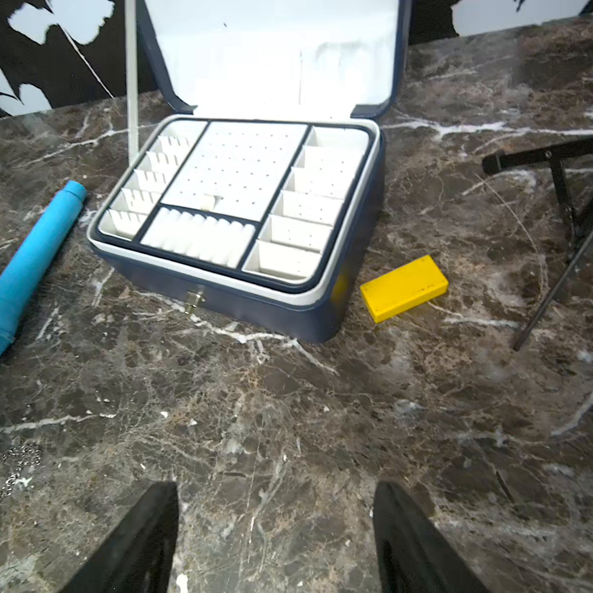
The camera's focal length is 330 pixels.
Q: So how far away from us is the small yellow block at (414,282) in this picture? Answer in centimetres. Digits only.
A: 25.5
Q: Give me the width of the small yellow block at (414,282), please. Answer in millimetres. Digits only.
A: 30
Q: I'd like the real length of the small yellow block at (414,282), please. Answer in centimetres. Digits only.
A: 6.0
